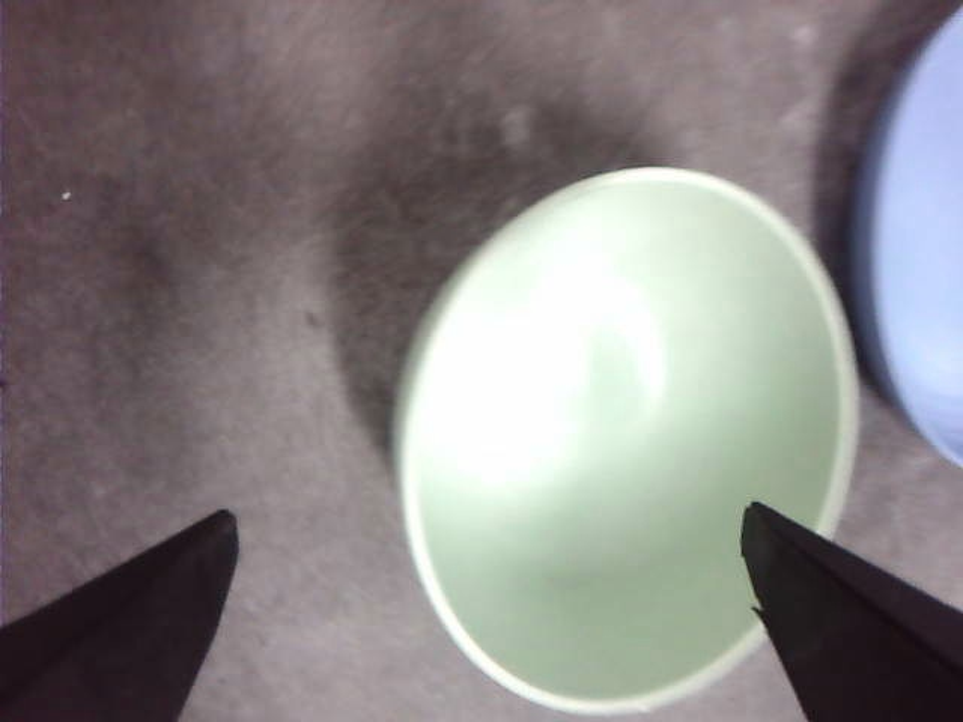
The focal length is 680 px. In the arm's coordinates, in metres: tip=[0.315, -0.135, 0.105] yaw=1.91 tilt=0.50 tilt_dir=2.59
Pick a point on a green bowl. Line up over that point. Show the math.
Green bowl: at (629, 372)
Going straight down, the gripper lands at: (383, 450)
Gap right in the picture ≈ 0.081 m
Gap up in the picture ≈ 0.021 m
Picture right, in the arm's axes = (cos(yaw), sin(yaw)) = (cos(1.91), sin(1.91)) = (-0.333, 0.943)
Picture up, in the arm's axes = (-sin(yaw), cos(yaw)) = (-0.943, -0.333)
Move = gap right · picture right + gap up · picture up = 0.081 · (-0.333, 0.943) + 0.021 · (-0.943, -0.333) = (-0.047, 0.069) m
Goal = tip + move = (0.315, -0.135) + (-0.047, 0.069) = (0.268, -0.066) m
Distance to move = √((-0.047)² + 0.069²) = 0.083 m
Already lined up (within 0.02 m)? 0.083 ≥ 0.02, so no
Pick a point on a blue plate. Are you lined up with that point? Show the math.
Blue plate: at (911, 194)
Going straight down, the gripper lands at: (383, 450)
Gap right in the picture ≈ 0.213 m
Gap up in the picture ≈ 0.088 m
Picture right, in the arm's axes = (cos(yaw), sin(yaw)) = (cos(1.91), sin(1.91)) = (-0.333, 0.943)
Picture up, in the arm's axes = (-sin(yaw), cos(yaw)) = (-0.943, -0.333)
Move = gap right · picture right + gap up · picture up = 0.213 · (-0.333, 0.943) + 0.088 · (-0.943, -0.333) = (-0.154, 0.172) m
Goal = tip + move = (0.315, -0.135) + (-0.154, 0.172) = (0.161, 0.037) m
Distance to move = √((-0.154)² + 0.172²) = 0.231 m
Lined up (within 0.02 m)? 0.231 ≥ 0.02, so no
